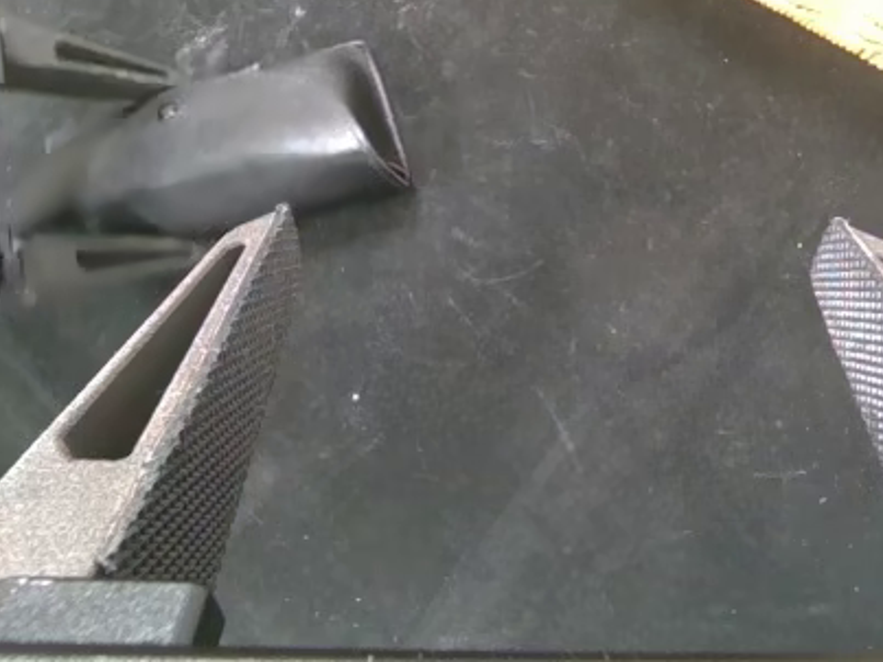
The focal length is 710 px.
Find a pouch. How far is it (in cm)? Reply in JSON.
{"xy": [246, 123], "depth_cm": 28.3}
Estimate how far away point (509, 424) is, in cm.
27.6
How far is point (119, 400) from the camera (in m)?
0.094
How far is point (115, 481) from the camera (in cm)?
8.2
